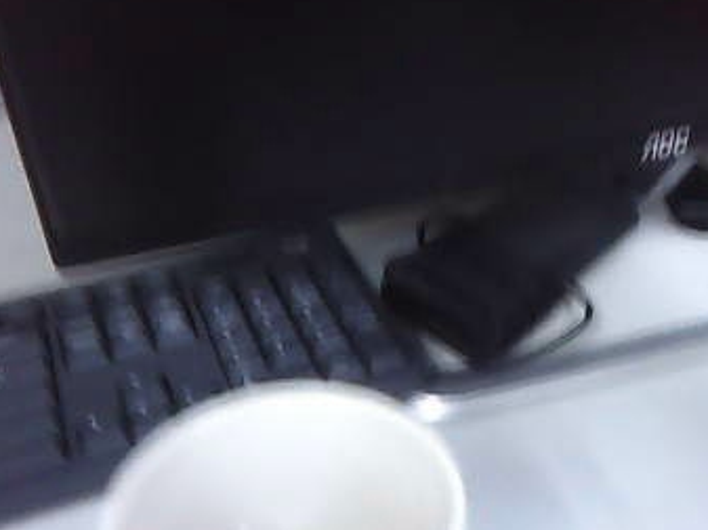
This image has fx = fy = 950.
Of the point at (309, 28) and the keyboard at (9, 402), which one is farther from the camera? The keyboard at (9, 402).
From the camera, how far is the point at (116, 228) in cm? 38.3 cm.
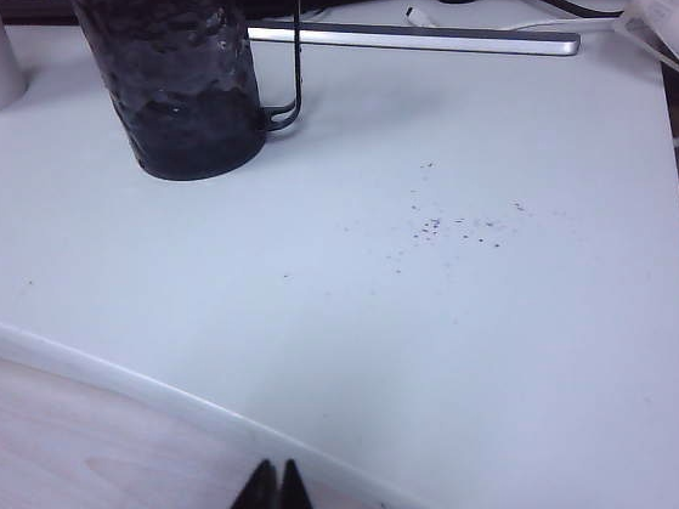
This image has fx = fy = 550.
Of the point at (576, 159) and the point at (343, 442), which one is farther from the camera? The point at (576, 159).
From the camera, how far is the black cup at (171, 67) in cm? 25.3 cm.
